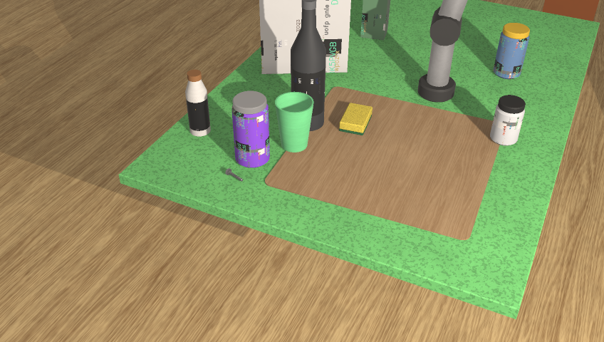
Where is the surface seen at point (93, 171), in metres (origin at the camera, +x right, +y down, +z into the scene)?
(-0.895, 0.002, 2.846)

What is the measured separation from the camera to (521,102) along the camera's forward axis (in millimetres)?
1417

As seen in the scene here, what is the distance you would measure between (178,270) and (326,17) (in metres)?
1.19

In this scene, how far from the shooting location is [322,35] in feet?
5.40

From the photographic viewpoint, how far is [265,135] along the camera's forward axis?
1.36m

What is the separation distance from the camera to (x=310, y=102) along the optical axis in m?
1.41

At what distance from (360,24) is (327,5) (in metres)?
0.35

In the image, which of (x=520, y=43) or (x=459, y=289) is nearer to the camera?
(x=459, y=289)

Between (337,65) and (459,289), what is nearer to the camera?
(459,289)

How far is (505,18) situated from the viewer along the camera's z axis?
77.37 inches

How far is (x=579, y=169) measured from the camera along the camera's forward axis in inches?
113.10

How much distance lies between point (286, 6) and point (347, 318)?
111.7cm

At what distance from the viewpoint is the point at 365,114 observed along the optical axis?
1512 millimetres

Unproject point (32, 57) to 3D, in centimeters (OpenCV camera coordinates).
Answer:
(-147.3, -62.1, 362.2)

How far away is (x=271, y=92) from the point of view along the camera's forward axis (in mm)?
1635

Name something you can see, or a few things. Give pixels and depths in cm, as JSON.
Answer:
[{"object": "cup", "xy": [294, 121], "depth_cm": 137.8}]

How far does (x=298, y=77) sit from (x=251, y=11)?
9.152 feet

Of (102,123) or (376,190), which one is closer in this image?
(376,190)
